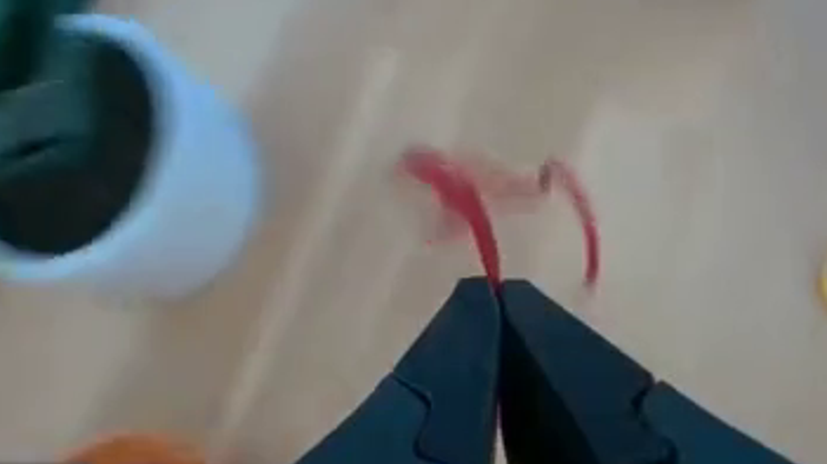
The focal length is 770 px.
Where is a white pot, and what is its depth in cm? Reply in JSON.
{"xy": [170, 243], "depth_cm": 27.1}
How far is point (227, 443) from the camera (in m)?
0.293
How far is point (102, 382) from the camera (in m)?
0.310
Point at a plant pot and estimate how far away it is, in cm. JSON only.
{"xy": [128, 224], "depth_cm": 24.7}
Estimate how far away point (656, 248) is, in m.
0.283
